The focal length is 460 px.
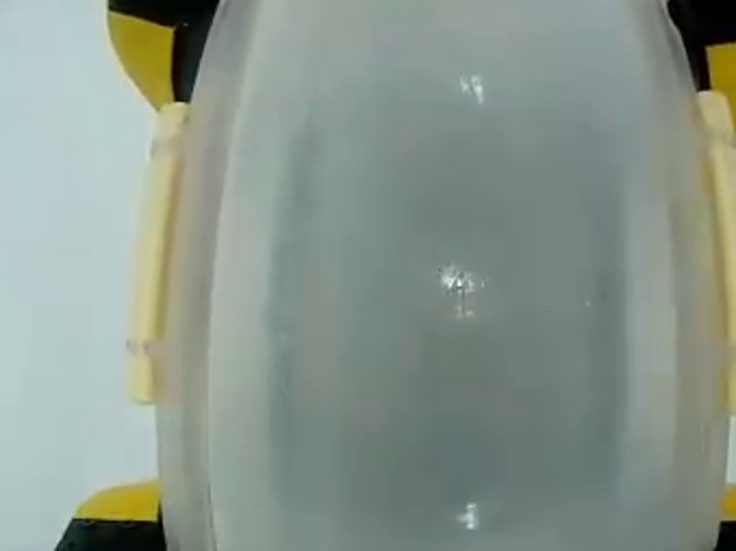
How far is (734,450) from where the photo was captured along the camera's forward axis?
0.11 m

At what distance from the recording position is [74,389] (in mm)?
172

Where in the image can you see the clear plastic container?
[452, 291]

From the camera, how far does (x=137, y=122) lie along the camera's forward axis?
185 mm

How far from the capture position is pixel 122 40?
93 millimetres

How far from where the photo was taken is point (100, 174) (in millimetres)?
186

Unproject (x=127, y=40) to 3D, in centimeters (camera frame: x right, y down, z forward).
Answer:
(-6.3, -5.7, 9.3)

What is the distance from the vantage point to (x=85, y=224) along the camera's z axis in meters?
0.18

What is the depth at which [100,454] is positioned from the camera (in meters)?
0.16

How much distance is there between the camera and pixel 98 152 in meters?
0.19

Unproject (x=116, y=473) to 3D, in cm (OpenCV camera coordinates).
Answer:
(-11.1, 8.1, 16.1)

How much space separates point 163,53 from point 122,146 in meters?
0.11
